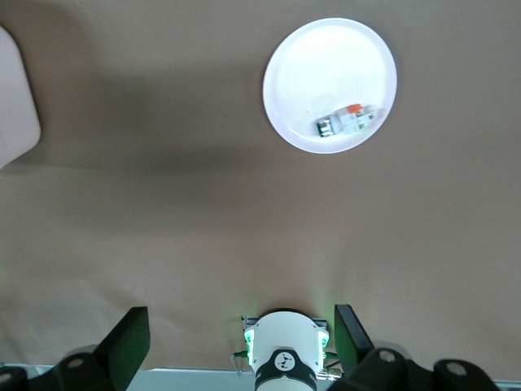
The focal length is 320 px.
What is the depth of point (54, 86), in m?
0.484
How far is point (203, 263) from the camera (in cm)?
63.6
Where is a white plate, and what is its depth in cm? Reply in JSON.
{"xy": [334, 64], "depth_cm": 43.6}
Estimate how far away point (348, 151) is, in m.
0.500
